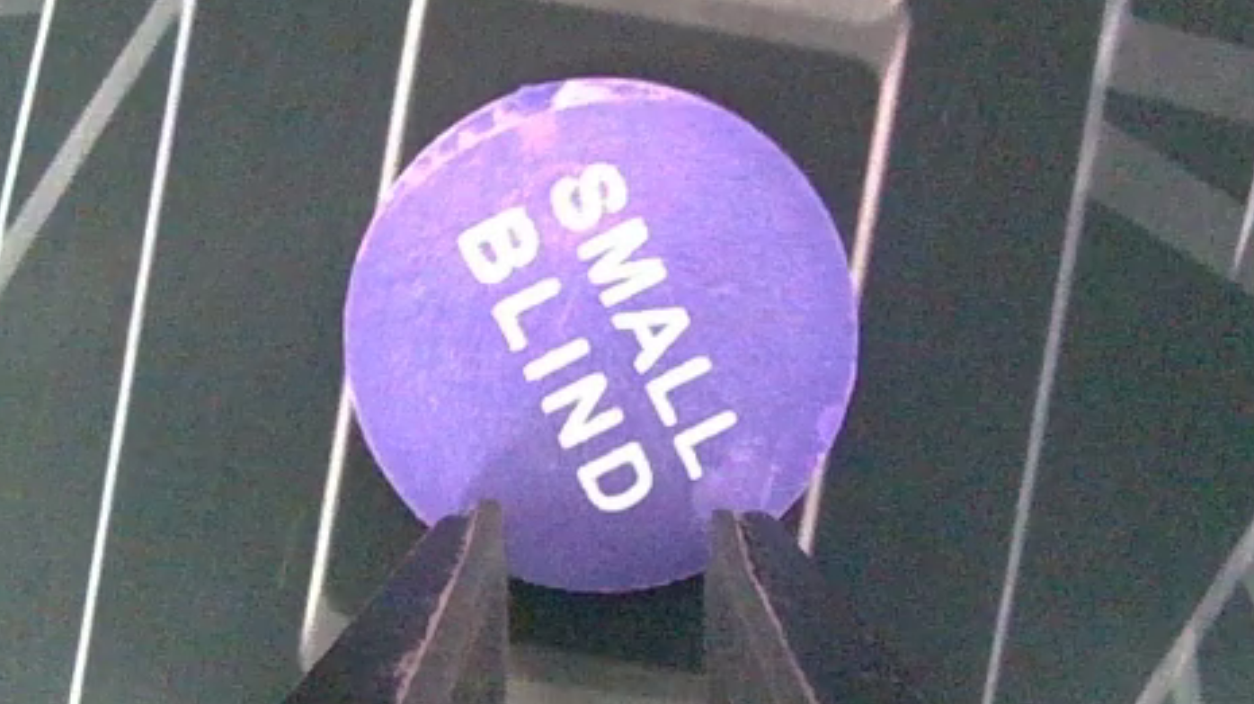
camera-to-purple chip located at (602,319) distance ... 3.6 inches
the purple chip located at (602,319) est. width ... 1.8 inches
